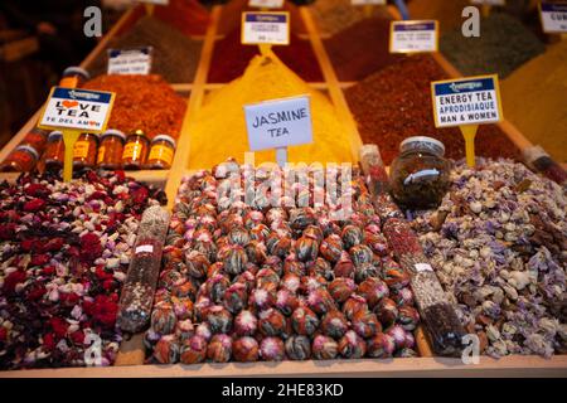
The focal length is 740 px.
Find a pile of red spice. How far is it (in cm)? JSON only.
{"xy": [413, 112], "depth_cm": 131.7}
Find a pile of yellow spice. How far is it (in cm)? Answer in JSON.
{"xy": [255, 88], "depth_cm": 126.8}
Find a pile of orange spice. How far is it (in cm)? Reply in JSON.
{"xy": [143, 103], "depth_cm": 131.6}
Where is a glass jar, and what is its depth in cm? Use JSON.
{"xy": [420, 173], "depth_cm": 104.1}
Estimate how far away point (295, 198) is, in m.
1.027
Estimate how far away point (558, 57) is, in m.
1.358
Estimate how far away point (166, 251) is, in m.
0.989
